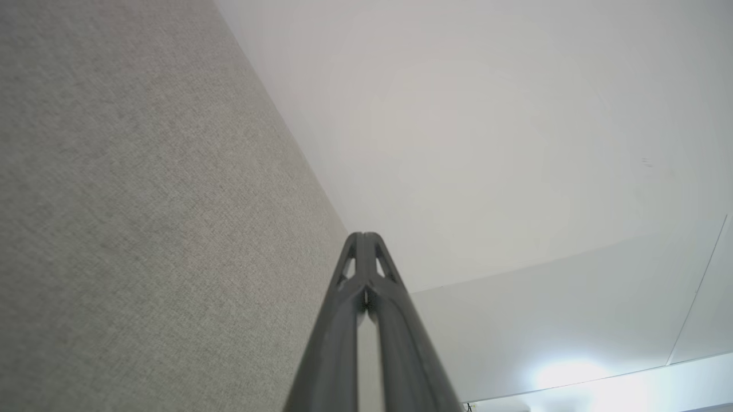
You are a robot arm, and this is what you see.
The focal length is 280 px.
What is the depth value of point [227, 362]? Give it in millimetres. Roughly 183 mm
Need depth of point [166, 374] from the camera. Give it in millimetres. Roughly 149 mm
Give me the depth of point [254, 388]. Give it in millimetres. Roughly 196 mm
